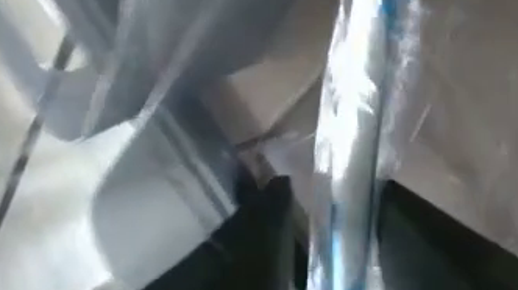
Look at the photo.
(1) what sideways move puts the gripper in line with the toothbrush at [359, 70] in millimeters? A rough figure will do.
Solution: right by 1mm
